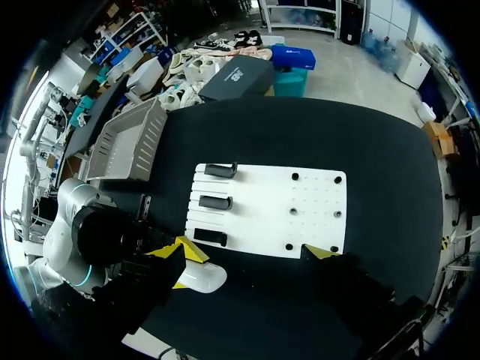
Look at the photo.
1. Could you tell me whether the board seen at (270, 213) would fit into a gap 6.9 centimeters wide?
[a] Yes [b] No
[b]
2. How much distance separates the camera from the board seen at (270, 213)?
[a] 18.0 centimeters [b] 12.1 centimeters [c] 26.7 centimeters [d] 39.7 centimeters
[c]
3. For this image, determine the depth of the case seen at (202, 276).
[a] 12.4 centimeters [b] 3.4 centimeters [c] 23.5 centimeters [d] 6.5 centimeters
[a]
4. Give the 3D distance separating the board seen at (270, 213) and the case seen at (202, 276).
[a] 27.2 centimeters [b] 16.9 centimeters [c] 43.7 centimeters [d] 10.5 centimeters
[b]
